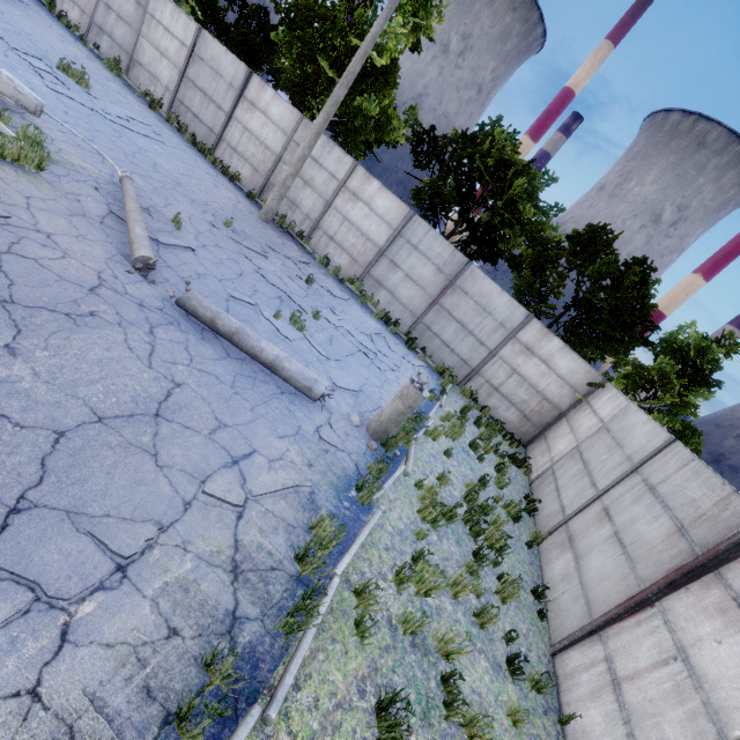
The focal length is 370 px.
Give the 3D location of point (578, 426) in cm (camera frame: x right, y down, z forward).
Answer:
(667, 179, 1182)

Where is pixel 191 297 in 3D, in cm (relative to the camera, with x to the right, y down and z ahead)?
(-306, -124, 634)

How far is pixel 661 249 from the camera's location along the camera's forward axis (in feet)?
220

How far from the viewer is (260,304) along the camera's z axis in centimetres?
857

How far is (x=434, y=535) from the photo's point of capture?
6391 millimetres

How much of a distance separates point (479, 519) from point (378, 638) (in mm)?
3517

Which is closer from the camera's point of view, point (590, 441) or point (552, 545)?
point (552, 545)

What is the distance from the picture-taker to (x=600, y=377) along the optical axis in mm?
12773

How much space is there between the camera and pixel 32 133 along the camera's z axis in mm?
7094

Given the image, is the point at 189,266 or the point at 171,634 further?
the point at 189,266

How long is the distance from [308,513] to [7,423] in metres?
3.28

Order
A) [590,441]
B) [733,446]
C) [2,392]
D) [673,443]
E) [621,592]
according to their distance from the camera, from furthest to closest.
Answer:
[733,446] → [590,441] → [673,443] → [621,592] → [2,392]

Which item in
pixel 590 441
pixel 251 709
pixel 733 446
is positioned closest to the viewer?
pixel 251 709

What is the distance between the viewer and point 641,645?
5023 mm

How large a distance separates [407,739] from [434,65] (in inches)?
3637

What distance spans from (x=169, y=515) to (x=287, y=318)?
593 cm

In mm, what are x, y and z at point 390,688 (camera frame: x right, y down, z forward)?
(215, 3380, 3926)

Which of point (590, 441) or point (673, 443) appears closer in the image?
point (673, 443)

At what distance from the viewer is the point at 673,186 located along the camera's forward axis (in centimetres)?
6366

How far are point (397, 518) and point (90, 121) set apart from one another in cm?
1305

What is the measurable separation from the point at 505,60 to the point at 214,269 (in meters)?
92.1

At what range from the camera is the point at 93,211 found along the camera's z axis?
7016 mm

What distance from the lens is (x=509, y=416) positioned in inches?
553
